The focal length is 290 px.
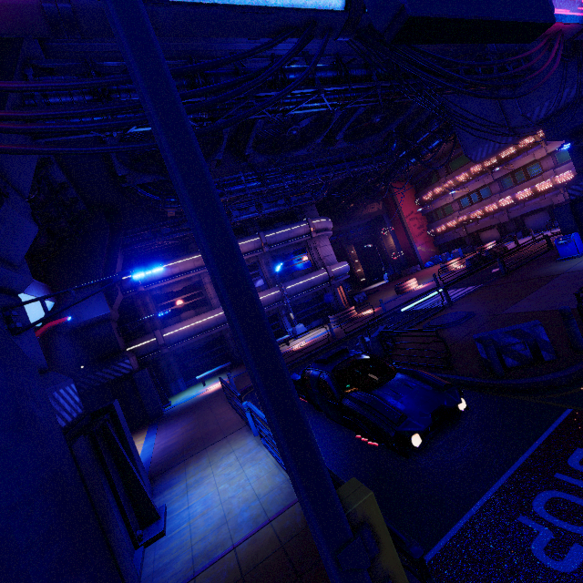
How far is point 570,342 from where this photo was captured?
7375 mm

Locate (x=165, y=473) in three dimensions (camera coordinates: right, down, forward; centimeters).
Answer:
(-390, 562, 902)

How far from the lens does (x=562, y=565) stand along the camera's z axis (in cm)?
327

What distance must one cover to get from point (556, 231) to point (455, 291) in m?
16.1

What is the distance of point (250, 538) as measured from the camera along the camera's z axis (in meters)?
5.14

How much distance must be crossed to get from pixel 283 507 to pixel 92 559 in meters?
3.06

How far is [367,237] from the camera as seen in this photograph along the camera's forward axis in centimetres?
4597

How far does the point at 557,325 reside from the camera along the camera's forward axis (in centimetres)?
851

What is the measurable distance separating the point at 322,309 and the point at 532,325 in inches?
787

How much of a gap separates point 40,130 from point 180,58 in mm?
5968

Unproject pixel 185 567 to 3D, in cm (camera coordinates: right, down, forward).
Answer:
(-185, 480, 508)

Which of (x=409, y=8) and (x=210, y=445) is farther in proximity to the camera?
(x=210, y=445)

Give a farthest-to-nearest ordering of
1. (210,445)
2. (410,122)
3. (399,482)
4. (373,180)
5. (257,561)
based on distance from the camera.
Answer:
(373,180) → (410,122) → (210,445) → (399,482) → (257,561)

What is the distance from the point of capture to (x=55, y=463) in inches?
155

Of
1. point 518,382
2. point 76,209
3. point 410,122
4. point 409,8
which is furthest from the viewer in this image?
point 410,122

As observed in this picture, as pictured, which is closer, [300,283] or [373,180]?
[300,283]

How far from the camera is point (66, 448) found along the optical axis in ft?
14.4

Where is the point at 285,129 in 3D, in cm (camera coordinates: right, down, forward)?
(-31, -837, 1509)

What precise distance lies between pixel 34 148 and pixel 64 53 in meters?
7.91

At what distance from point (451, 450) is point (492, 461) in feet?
2.39

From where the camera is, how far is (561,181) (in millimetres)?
27062

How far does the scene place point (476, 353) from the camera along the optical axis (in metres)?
8.75

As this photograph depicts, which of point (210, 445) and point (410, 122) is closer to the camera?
point (210, 445)
